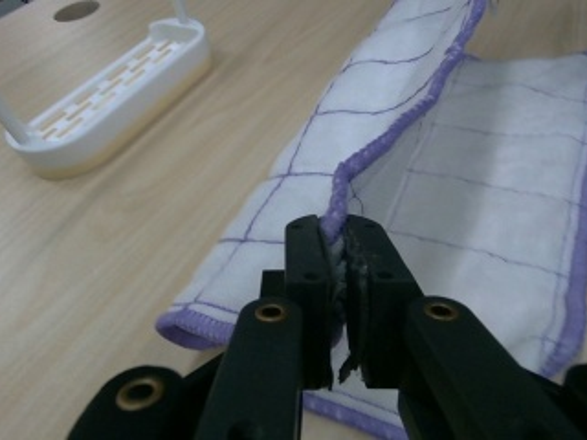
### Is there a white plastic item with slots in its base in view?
Yes, a white item with a slotted base is visible at the upper left.

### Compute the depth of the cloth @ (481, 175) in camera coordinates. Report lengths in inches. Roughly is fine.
9 inches.

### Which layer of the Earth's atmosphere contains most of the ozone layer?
The stratosphere contains most of the ozone layer.

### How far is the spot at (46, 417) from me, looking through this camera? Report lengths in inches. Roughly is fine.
6 inches.

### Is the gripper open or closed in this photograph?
Closed on some fabric

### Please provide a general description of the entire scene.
A black gripper is pinching the edge of a white cloth with purple edging and a grid of purple lines. The cloth rests on a light wood-grain surface. A white plastic item with a slotted base stands at the upper left.

